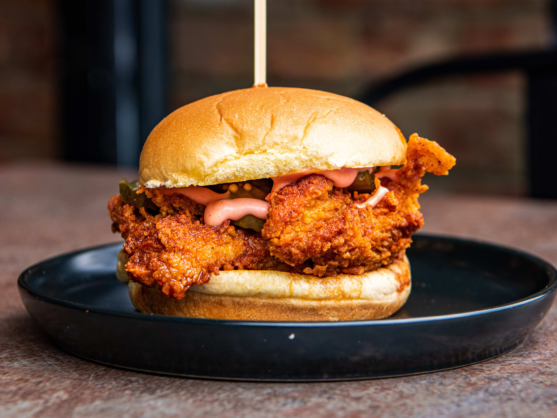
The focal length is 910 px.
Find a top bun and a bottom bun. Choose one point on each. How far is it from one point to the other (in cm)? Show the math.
Top bun: at (266, 138), depth ≈ 34.5 cm
Bottom bun: at (284, 295), depth ≈ 35.1 cm
Difference across the image ≈ 6.0 cm
Depth difference = 35.1 - 34.5 = 0.6 cm
Total distance = √(difference across the image² + depth difference²) = √(6.0² + 0.6²) = 6.0 cm
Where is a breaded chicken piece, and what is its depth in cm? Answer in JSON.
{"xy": [350, 224], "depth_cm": 35.2}
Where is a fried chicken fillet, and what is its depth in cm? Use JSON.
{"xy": [286, 232], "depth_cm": 34.4}
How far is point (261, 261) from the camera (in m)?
0.360
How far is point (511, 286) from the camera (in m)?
0.404
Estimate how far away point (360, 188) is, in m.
0.369
